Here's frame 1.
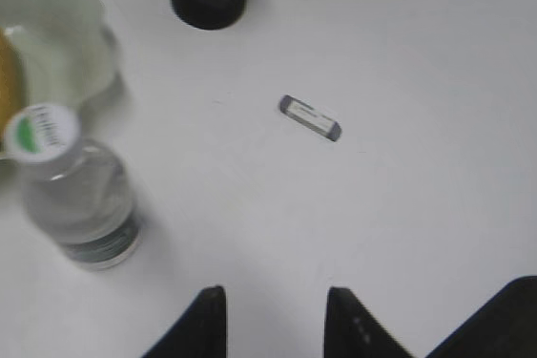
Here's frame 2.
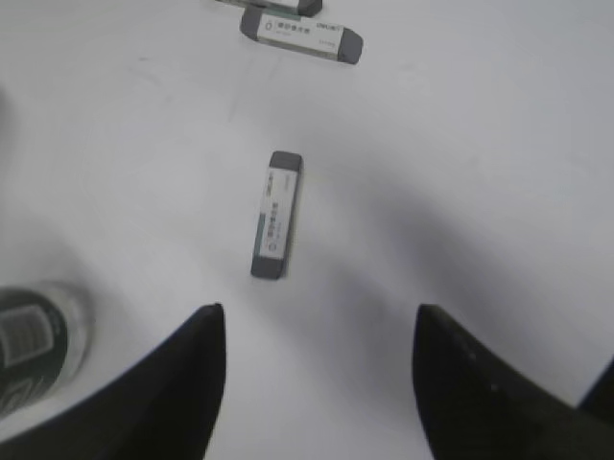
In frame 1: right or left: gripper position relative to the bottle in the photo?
right
